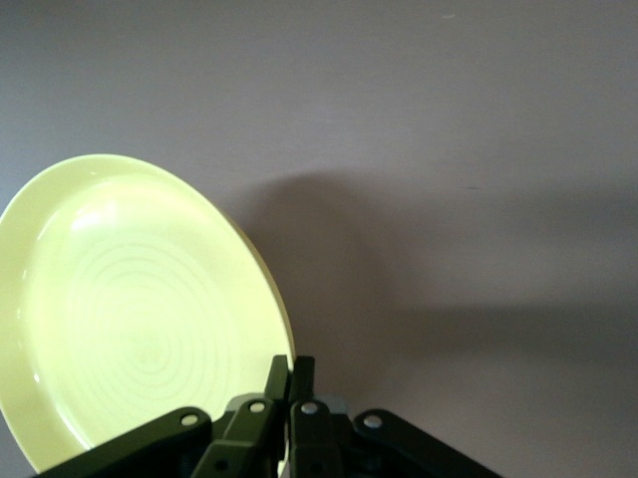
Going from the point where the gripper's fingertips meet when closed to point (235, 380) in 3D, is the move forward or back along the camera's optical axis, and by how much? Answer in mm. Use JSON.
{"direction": "forward", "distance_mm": 40}

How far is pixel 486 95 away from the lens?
0.23 metres

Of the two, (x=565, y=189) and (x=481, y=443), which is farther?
(x=481, y=443)

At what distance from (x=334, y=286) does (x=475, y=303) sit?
3.78 inches

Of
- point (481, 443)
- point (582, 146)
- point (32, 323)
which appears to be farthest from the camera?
point (481, 443)

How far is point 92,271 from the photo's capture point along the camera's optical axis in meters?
0.23

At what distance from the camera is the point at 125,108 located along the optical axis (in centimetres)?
31.3

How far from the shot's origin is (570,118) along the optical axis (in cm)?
21.5

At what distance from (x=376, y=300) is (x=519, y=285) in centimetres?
9.2

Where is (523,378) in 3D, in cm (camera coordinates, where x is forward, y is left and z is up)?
(25.1, -13.3, -9.1)

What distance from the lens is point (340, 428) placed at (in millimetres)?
115

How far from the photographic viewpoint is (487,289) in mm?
248

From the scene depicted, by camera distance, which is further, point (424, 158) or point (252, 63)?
point (252, 63)

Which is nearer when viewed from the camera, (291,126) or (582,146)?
(582,146)

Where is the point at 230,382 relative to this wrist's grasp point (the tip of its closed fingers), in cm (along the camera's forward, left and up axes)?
(4.2, 3.8, -1.6)

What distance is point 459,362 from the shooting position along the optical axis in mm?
264

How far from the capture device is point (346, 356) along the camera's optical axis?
0.29 metres

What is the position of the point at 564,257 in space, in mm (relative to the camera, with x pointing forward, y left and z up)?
(230, -146, -10)

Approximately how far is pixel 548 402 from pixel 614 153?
0.522 ft

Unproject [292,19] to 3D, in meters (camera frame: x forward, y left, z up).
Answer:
(0.255, 0.019, 0.147)

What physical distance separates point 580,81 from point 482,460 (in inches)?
9.87

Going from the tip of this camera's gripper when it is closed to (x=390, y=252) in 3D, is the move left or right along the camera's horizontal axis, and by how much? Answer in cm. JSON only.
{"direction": "right", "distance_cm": 5.8}

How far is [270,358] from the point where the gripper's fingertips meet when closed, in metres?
0.03

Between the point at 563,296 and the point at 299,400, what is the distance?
0.19m

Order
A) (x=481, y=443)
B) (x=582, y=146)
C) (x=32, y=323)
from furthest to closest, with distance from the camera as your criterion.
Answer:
(x=481, y=443), (x=32, y=323), (x=582, y=146)

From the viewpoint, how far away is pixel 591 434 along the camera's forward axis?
244mm

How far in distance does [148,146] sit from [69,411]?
20.0cm
